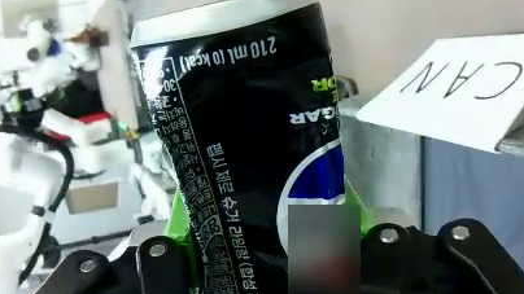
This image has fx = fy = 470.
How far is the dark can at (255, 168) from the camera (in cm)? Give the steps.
Real span ≈ 4.1 cm
Endpoints: (179, 187), (340, 147)
Span in pixels = √((340 − 179)² + (187 − 147)²) = 166 px
Distance from the camera = focal length × real span ÷ span in pixels = 470 × 4.1 ÷ 166 = 11.6 cm
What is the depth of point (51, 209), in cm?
100.2
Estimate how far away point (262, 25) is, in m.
0.106
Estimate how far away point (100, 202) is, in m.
2.714
